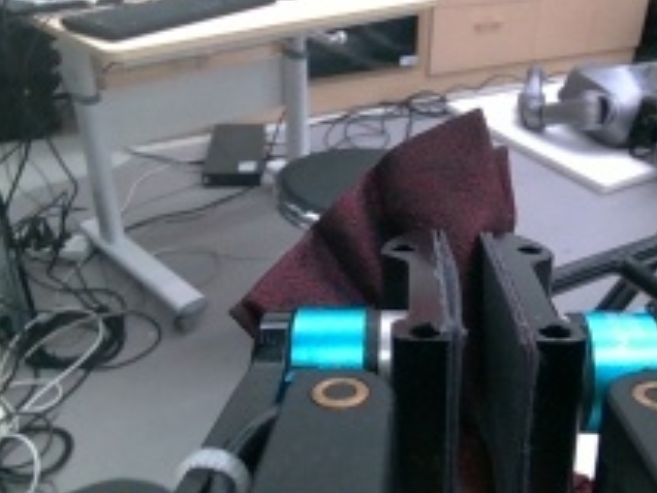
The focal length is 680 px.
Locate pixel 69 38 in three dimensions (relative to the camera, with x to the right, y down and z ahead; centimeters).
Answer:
(-43.6, -35.3, 119.8)

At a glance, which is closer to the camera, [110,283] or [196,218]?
[110,283]

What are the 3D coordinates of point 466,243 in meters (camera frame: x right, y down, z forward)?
(0.026, -0.001, 0.124)

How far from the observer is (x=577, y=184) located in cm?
211.7

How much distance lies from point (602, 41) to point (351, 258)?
3.493m

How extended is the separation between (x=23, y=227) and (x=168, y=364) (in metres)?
0.611

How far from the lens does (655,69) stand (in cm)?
310.4

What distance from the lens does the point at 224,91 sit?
70.89 inches

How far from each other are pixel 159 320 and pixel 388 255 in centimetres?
151.2

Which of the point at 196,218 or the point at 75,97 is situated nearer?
the point at 75,97

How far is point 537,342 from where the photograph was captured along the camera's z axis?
7.9 cm

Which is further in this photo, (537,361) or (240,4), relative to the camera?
(240,4)

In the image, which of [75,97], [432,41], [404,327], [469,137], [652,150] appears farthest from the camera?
[432,41]

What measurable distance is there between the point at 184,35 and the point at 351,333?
120.7 centimetres

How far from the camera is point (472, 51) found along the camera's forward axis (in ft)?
9.365

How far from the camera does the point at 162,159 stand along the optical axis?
7.632ft

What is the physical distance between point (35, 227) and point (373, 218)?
1813 mm

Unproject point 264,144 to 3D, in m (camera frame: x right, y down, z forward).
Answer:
(-0.207, -0.342, 2.298)

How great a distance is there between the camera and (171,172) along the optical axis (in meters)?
2.244

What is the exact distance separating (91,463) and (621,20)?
3.098 metres

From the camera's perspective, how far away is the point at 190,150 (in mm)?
2398

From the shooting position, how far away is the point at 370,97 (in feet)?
8.924

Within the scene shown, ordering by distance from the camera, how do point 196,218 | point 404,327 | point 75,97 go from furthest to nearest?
point 196,218, point 75,97, point 404,327
